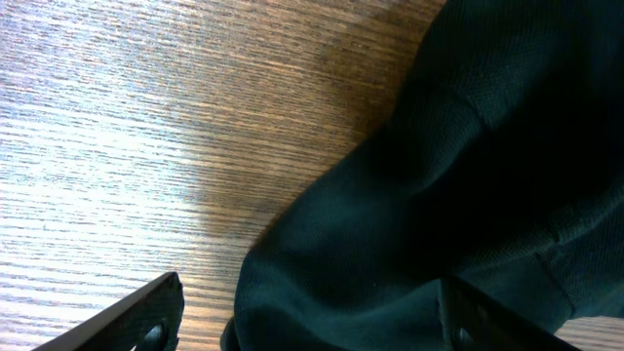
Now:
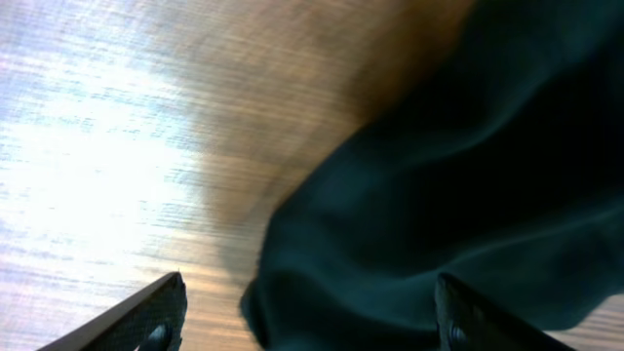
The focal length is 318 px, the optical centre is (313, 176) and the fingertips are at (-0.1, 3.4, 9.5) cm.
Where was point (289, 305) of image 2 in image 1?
[269, 340]
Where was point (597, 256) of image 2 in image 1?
[549, 284]
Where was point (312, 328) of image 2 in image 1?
out of view
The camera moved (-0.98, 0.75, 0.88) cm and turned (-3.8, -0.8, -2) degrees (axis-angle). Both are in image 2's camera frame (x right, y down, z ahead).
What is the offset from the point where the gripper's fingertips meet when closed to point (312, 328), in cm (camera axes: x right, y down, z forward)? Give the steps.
In image 1: out of view, so can't triangulate
Depth by eye ≈ 12.8 cm
Right of the camera = (x - centre x) * depth / focal length = (312 - 313) * 12.8 / 318 = 0.0 cm
Down from the camera = (y - centre y) * depth / focal length = (328 - 176) * 12.8 / 318 = 6.1 cm
From the fingertips = (right, down, depth) - fingertips = (0.0, 6.1, 12.8) - (-0.1, 3.4, 9.5) = (0.1, 2.7, 3.3) cm
If I closed now, would that point be between the fingertips? no
